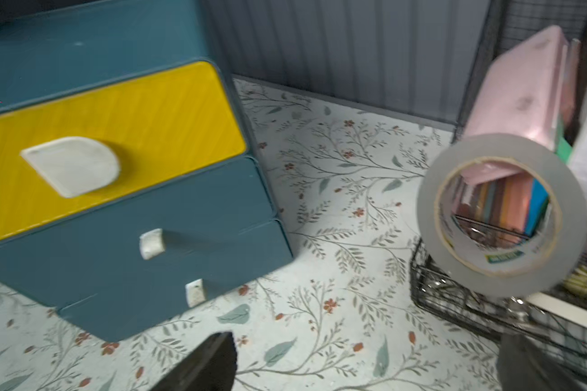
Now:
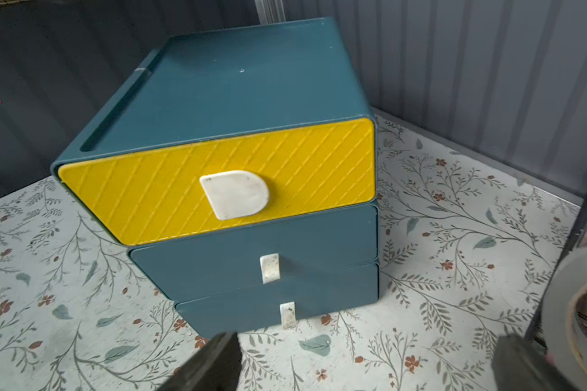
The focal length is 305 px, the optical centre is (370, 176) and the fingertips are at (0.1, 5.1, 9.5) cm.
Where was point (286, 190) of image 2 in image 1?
[141, 153]
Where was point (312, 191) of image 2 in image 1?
[173, 151]
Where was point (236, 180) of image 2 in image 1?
[70, 148]
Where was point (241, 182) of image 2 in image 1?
[77, 150]
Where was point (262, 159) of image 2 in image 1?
[98, 123]
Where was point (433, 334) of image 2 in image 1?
[348, 275]
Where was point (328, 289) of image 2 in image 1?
[234, 257]
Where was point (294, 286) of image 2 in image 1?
[194, 261]
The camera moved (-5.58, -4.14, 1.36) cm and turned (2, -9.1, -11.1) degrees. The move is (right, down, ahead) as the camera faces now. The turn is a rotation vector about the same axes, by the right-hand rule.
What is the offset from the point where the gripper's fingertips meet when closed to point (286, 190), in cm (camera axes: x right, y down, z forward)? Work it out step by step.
Match in image 1: (141, 153)
Lens distortion: small
Corrected for the turn = (141, 153) rotated by (-2, 9.1, 11.1) degrees = (216, 130)
Parallax in x = 216 − 286 = -70 px
Pixels from centre = 216 − 370 = -154 px
Depth = (focal length × move right − pixels from centre × move ahead) ÷ parallax = (305 × (-5.58) − (-154) × 1.36) ÷ (-70) = (-1701.9 − (-209.44)) ÷ (-70) = -1492.46 ÷ (-70) = 21.3 cm
Right of the camera = (x − centre x) × depth ÷ focal length = (286 − 370) × 21.3 ÷ 305 = -5.9 cm
Down from the camera = (y − centre y) × depth ÷ focal length = (190 − 176) × 21.3 ÷ 305 = 1.0 cm
From the fingertips = (right, down, depth) − fingertips = (-5.9, 1.0, 21.3) − (0.1, 5.1, 9.5) = (-6.0, -4.1, 11.8) cm
Between the fingers? no
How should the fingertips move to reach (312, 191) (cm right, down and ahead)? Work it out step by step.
Match in image 1: (173, 151)
Lens distortion: small
Corrected for the turn = (173, 151) rotated by (-2, 9.1, 11.1) degrees = (243, 133)
Parallax in x = 243 − 312 = -69 px
Pixels from centre = 243 − 370 = -127 px
Depth = (focal length × move right − pixels from centre × move ahead) ÷ parallax = (305 × (-5.58) − (-127) × 1.36) ÷ (-69) = (-1701.9 − (-172.72)) ÷ (-69) = -1529.18 ÷ (-69) = 22.2 cm
Right of the camera = (x − centre x) × depth ÷ focal length = (312 − 370) × 22.2 ÷ 305 = -4.2 cm
Down from the camera = (y − centre y) × depth ÷ focal length = (191 − 176) × 22.2 ÷ 305 = 1.1 cm
From the fingertips = (right, down, depth) − fingertips = (-4.2, 1.1, 22.2) − (0.1, 5.1, 9.5) = (-4.3, -4.0, 12.7) cm
Between the fingers? no
